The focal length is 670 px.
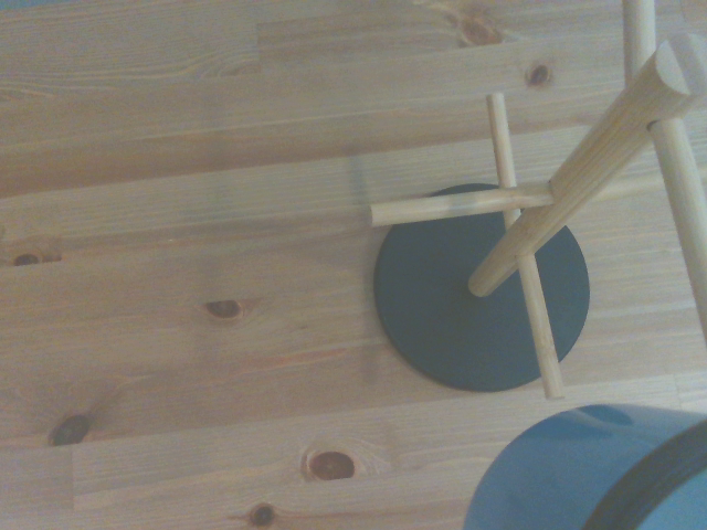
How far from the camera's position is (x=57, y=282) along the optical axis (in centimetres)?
51.6

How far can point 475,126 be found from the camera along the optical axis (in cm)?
53.3

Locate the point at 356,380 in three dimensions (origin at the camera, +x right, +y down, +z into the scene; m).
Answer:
(0.004, 0.080, 0.493)

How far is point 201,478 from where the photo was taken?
0.482 meters

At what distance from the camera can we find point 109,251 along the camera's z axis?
1.706 ft

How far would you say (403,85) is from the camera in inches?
21.35

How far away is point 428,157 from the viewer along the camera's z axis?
1.735 feet

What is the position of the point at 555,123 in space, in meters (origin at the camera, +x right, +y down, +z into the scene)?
(0.162, -0.119, 0.532)

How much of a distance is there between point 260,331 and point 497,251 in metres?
0.198

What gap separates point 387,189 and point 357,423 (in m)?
0.181

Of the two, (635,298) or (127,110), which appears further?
(127,110)

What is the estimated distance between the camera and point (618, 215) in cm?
51.4

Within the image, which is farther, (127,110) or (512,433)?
(127,110)

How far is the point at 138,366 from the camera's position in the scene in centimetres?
50.0

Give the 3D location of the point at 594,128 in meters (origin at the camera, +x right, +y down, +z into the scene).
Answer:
(0.088, -0.052, 0.242)

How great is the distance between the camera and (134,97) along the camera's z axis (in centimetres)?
54.7

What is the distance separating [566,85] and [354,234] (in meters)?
0.209

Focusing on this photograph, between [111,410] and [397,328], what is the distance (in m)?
0.218

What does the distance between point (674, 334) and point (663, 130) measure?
1.088 ft

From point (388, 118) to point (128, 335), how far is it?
26.3 centimetres

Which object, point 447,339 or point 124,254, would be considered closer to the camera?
point 447,339
